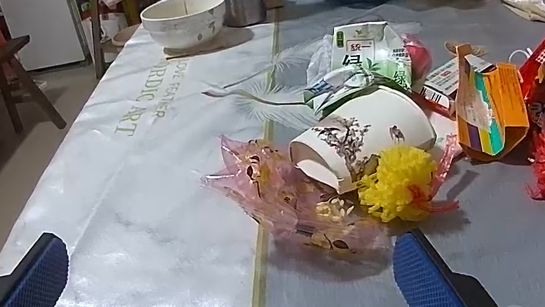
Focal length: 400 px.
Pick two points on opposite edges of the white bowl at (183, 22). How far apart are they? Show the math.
True size ≈ 10.2 cm
Edge pixels: (149, 33), (225, 14)
Size in the image = sqrt((225 - 149)^2 + (33 - 14)^2) = 78 px
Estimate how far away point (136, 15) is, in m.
2.214
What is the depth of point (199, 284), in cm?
21.4
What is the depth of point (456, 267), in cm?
19.1
